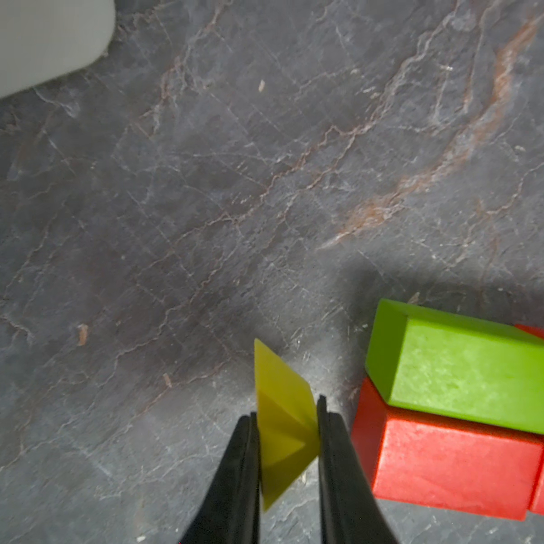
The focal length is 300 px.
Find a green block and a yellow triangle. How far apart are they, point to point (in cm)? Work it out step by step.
Green block: pixel (453, 365), depth ≈ 10.4 cm
Yellow triangle: pixel (287, 405), depth ≈ 9.3 cm
Gap across the image ≈ 5.7 cm
Depth gap = 10.4 − 9.3 = 1.1 cm
Total distance = √(gap across the image² + depth gap²) = √(5.7² + 1.1²) = 5.8 cm
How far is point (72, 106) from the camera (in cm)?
11.9
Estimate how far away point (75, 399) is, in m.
0.129
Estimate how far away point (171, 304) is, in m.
0.127
